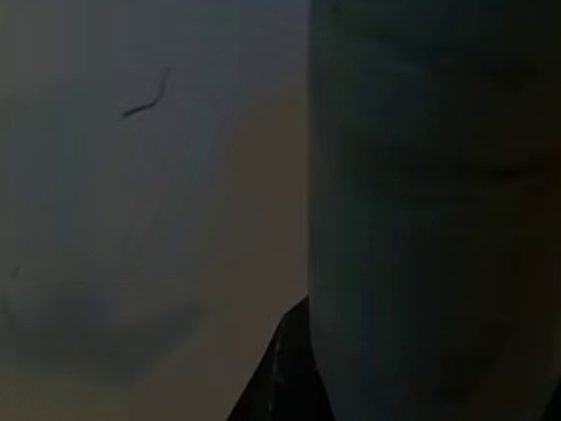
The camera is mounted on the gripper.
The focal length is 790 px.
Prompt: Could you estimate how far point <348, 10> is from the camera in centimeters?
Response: 5.6

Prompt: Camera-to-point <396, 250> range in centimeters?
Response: 6.0

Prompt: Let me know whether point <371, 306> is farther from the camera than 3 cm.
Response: yep

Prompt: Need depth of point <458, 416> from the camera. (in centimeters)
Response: 6.7

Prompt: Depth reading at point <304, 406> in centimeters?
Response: 7.2

